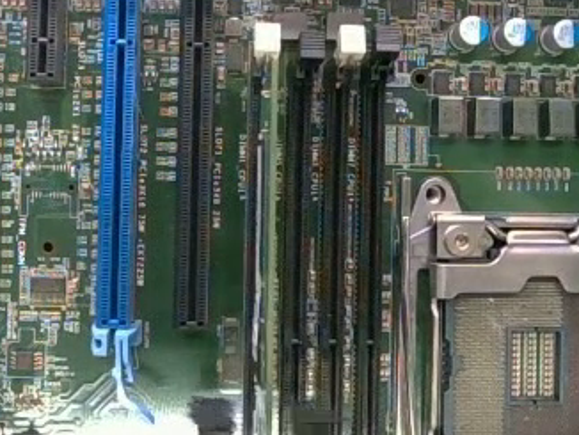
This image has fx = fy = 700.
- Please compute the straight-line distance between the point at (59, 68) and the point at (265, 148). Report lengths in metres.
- approximately 0.060 m
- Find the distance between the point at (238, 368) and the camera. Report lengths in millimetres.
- approximately 198 mm
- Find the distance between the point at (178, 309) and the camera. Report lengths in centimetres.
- approximately 19.2 cm
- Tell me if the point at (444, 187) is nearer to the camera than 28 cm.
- yep
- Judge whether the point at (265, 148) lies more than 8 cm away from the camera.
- yep
